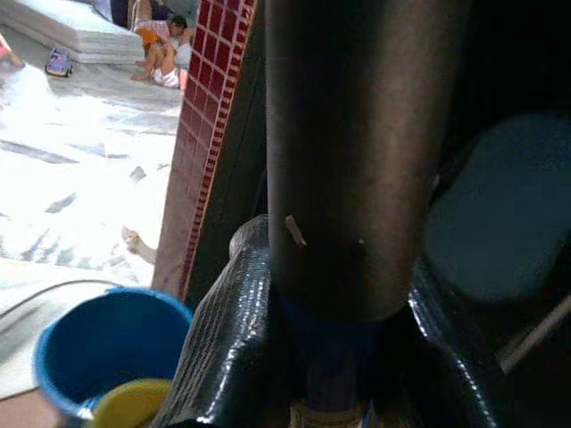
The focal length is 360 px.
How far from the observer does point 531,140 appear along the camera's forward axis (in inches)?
33.19

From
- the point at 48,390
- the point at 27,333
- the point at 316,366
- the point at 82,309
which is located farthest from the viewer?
the point at 27,333

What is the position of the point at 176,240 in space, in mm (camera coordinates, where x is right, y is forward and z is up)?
(-272, 907, -75)

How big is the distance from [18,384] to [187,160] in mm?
616

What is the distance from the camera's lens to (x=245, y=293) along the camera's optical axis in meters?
0.061

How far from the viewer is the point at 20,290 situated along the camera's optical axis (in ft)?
3.145

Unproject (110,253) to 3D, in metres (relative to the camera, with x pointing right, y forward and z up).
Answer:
(-0.554, 1.148, -0.138)

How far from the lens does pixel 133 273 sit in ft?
3.649

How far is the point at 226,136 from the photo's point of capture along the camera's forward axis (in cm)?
70.2

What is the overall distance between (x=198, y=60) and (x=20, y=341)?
0.780 metres

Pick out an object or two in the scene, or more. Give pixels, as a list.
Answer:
- thick dark pole [356,152]

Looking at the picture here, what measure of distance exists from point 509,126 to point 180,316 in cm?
89.1

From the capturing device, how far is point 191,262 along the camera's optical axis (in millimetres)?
878

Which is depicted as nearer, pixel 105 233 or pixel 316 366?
pixel 316 366

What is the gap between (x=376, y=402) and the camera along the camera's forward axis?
0.227 ft

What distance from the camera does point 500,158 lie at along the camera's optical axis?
2.859ft

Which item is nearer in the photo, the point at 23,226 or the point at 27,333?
the point at 27,333

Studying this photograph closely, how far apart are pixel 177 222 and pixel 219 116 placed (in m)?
0.328
